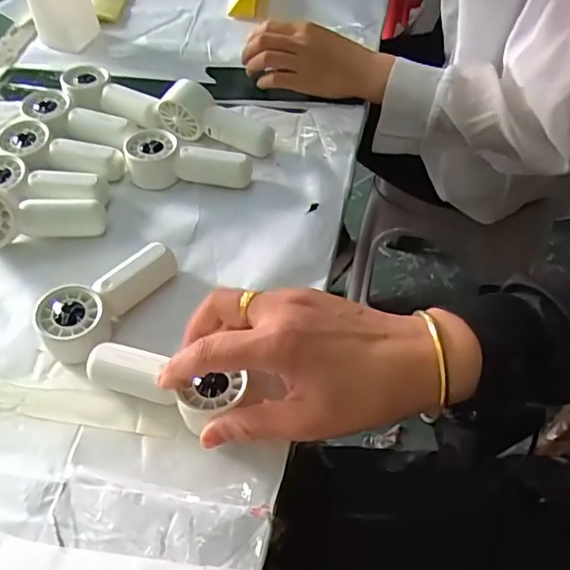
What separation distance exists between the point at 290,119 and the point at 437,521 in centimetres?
38.5

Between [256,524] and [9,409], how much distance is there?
186 mm

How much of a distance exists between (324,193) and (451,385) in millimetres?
232

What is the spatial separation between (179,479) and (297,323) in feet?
0.43

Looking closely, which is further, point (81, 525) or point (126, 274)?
point (126, 274)

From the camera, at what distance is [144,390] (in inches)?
14.50

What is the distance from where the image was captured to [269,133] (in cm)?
53.1

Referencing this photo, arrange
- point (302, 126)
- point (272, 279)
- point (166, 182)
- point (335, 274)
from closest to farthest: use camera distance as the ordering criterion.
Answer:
point (272, 279), point (166, 182), point (302, 126), point (335, 274)

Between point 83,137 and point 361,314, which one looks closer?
point 361,314

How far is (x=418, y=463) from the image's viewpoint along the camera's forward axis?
427 mm

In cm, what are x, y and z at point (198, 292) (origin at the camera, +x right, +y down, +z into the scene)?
(-6.7, 0.6, 44.3)

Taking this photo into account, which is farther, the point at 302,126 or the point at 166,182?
the point at 302,126

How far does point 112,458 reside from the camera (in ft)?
1.18

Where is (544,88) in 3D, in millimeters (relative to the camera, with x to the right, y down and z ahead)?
(223, -169, 492)

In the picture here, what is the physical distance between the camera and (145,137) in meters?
0.51

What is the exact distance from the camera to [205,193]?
504 mm

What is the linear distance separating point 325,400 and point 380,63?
0.39m

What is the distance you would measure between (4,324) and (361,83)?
1.290 feet

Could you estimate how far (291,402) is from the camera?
1.048 feet

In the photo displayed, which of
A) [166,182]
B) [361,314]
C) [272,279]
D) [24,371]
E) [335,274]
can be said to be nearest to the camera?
[361,314]

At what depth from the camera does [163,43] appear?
66.7 centimetres

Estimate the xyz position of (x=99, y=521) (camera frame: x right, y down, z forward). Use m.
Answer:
(-0.109, 0.138, 0.335)

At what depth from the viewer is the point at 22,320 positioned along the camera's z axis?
424mm
